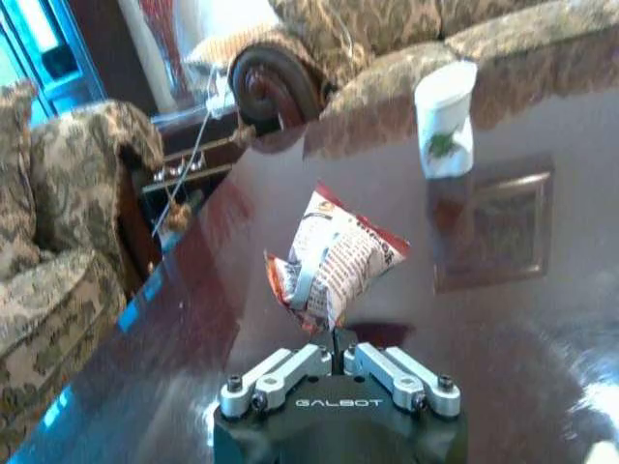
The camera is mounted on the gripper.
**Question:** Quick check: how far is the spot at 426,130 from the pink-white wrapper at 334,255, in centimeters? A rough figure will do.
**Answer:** 21

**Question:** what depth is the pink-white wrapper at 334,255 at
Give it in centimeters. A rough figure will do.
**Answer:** 20

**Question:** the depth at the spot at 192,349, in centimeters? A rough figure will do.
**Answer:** 28

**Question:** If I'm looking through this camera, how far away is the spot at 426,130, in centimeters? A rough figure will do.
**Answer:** 35

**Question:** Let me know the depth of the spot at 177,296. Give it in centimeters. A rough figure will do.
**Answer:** 35

